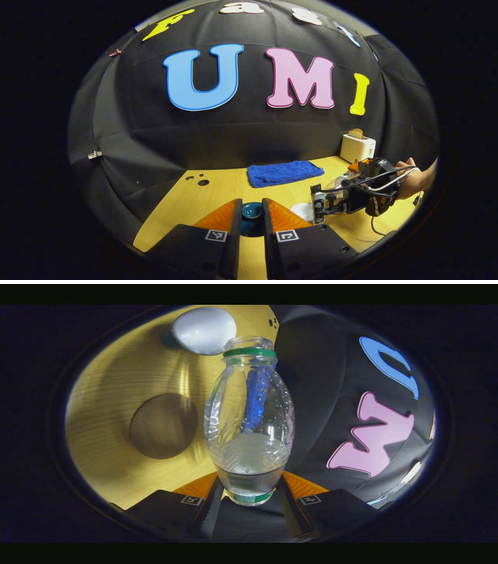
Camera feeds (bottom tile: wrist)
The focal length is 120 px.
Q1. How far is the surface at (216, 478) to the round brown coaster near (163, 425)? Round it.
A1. 4 inches

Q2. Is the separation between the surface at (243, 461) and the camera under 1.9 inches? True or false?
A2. False

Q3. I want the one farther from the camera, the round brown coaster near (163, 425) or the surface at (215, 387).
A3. The round brown coaster near (163, 425)

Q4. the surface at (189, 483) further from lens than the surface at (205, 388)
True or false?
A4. False

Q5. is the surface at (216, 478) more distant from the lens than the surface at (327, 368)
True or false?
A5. False

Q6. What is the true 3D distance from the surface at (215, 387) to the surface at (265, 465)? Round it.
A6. 3 inches

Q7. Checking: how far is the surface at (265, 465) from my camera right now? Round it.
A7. 3 inches

